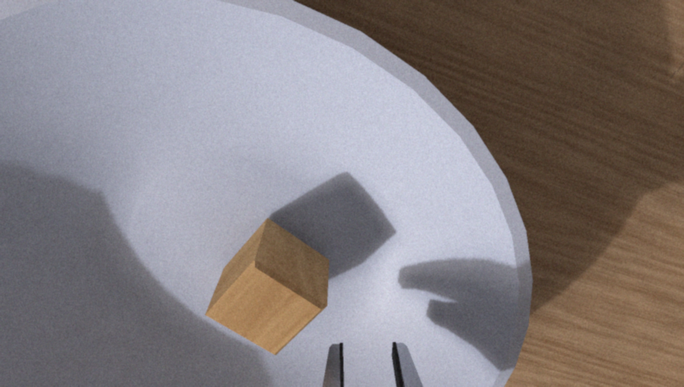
> Looking at this photo, what's the depth of the cube located at (271, 288)? Give it in inches. Digits only.
4.4
> I want to know how far the surface at (106, 311) is from the camera. Give it in inches. Digits only.
5.5
> distance from camera to the bowl located at (222, 151)? Give it in inches. Digits only.
4.7
> Who's closer to the camera, the surface at (565, 267) or the surface at (586, 40)?
surface at (586, 40)
> Work out how far the surface at (588, 229) is from the camera's viewpoint. Give it in inches. Digits only.
5.3
> How far off is the surface at (168, 310) from whoever took this picture? Give it in inches. Digits only.
5.7
